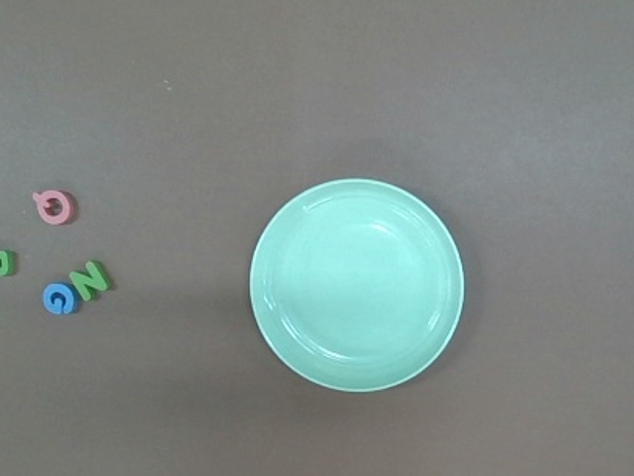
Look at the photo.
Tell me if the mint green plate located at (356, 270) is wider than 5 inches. Yes
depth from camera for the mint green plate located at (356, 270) Approx. 58 centimeters
